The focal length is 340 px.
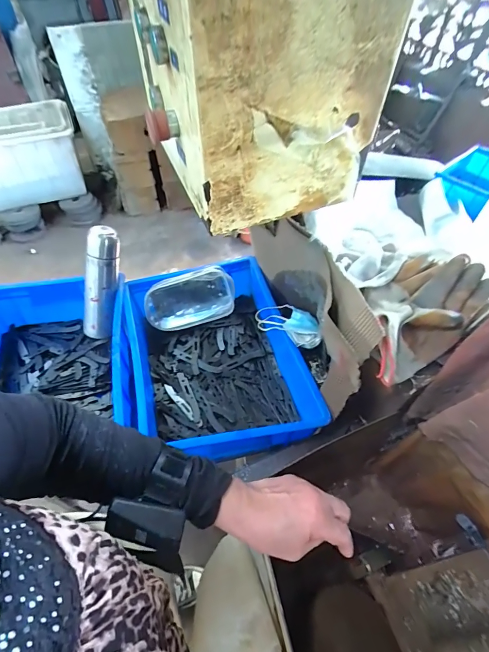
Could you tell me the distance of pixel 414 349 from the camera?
444 mm

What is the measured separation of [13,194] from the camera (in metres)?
1.851

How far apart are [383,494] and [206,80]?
0.627 meters

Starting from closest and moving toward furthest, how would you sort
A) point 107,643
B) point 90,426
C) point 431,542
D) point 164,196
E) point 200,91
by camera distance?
point 107,643
point 200,91
point 90,426
point 431,542
point 164,196

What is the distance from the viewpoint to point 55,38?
1611 millimetres

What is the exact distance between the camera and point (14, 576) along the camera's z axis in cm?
16.3

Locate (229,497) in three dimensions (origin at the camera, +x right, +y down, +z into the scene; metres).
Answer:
(-0.015, 0.172, 0.333)

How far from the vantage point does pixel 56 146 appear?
1635mm

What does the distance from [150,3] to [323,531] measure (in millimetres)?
575

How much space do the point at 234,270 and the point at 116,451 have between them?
0.524 metres

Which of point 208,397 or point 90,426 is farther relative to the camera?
point 208,397

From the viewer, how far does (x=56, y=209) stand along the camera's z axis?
1.960 metres

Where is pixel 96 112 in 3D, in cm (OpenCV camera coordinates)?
(-84.6, -121.5, 195.2)

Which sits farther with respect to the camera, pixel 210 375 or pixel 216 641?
pixel 210 375

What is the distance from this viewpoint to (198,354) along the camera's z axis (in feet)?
2.360

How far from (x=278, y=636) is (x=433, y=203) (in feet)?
2.400

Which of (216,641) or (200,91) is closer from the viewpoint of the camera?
(200,91)

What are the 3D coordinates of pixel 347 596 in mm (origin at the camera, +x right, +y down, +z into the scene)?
(133, 351, 430)

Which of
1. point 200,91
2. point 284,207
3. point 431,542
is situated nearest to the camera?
point 200,91

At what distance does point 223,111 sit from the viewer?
30.4cm

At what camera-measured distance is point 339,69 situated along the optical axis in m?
0.319

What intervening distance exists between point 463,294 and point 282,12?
377mm

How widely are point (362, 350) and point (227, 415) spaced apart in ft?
1.033
